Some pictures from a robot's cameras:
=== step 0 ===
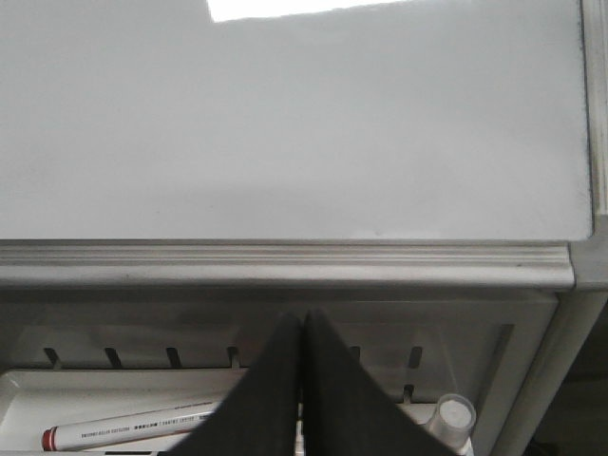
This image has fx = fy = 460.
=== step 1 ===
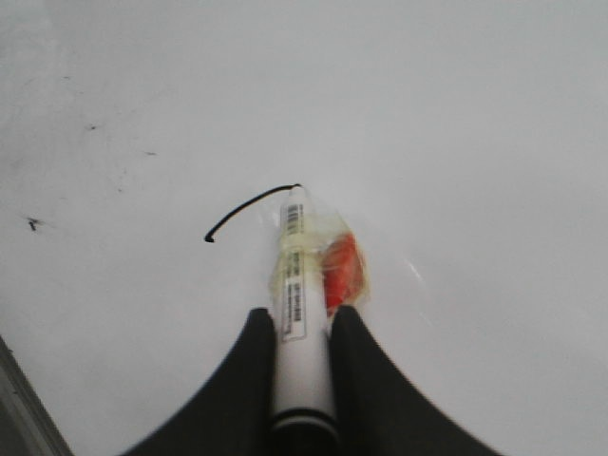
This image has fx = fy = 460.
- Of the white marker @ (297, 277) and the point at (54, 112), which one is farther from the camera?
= point at (54, 112)
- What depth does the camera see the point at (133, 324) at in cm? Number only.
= 24.0
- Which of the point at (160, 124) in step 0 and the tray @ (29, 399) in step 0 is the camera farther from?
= tray @ (29, 399) in step 0
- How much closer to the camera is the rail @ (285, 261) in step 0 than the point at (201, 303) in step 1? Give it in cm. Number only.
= 3.0
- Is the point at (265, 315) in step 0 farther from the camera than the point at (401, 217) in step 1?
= yes
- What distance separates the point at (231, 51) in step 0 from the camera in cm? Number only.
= 20.7
